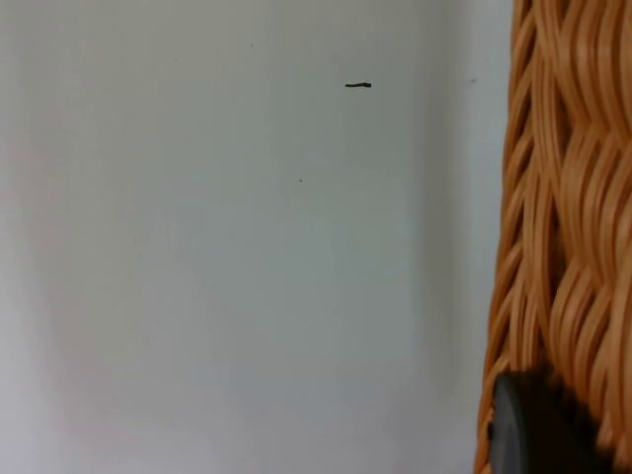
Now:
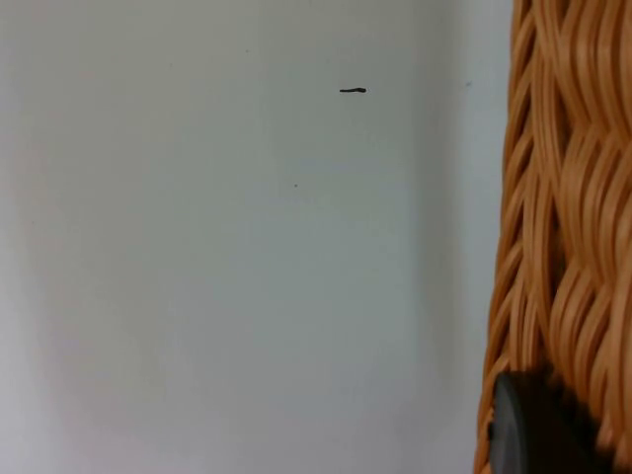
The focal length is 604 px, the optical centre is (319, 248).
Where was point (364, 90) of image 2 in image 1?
[369, 84]
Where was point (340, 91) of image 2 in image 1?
[345, 85]
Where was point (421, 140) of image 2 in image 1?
[424, 137]
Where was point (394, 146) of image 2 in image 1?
[397, 142]
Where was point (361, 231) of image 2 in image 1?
[364, 227]
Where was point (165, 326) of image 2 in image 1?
[167, 319]
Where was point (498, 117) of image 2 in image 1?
[500, 114]
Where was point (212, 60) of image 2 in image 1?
[217, 54]
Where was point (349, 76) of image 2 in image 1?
[353, 72]
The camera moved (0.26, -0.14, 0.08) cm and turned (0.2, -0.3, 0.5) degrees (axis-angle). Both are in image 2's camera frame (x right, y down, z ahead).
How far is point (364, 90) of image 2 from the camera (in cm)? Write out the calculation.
Same point in image 1: (369, 84)
Lens distortion: small
Corrected for the turn = (369, 84) rotated by (-0.2, 0.3, -0.5) degrees = (371, 86)
Shift in x = 371 - 364 = 7 px, too small to triangulate
Estimated depth ≈ 31.5 cm
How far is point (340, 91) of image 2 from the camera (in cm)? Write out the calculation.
Same point in image 1: (345, 85)
Lens distortion: small
Corrected for the turn = (345, 85) rotated by (-0.2, 0.3, -0.5) degrees = (347, 87)
Shift in x = 347 - 340 = 7 px, too small to triangulate
Estimated depth ≈ 30.9 cm
